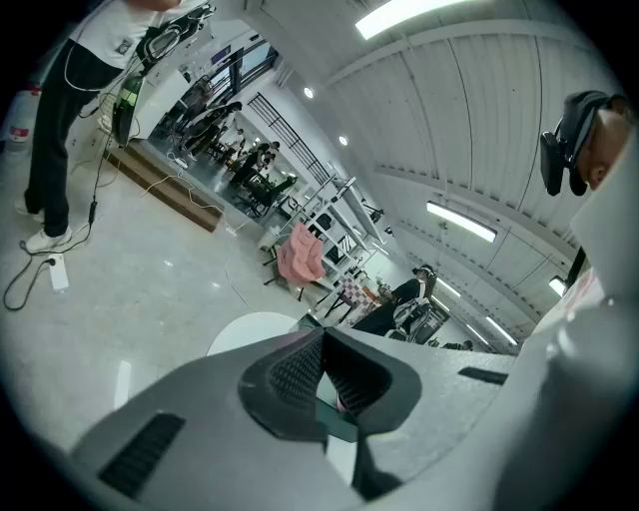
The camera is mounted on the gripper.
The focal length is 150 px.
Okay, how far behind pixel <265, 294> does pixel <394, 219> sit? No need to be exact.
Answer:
Relative to the camera, pixel <394, 219> is deeper than pixel <265, 294> by 8 ft.
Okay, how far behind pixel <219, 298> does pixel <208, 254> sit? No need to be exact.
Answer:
Relative to the camera, pixel <208, 254> is deeper than pixel <219, 298> by 1 ft.
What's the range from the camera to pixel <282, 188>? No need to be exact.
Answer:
From where the picture was taken, pixel <282, 188> is about 9 ft away.
